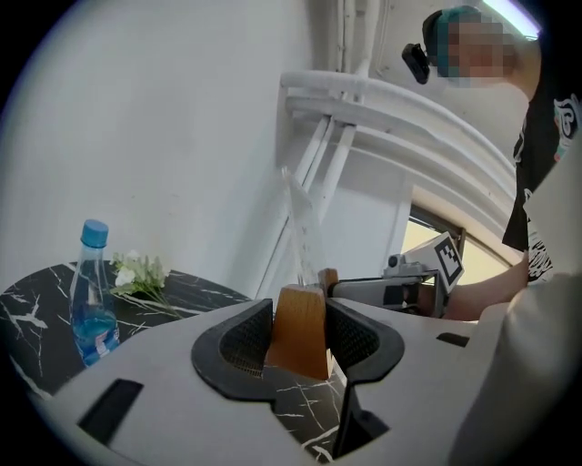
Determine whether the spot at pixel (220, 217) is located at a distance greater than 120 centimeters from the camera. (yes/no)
No.
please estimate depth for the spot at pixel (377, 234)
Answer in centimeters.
88 centimeters.
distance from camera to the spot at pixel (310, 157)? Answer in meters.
0.82 meters.
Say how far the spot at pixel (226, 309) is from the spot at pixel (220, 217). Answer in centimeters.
75 centimeters.
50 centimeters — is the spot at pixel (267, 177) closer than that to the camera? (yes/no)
No.
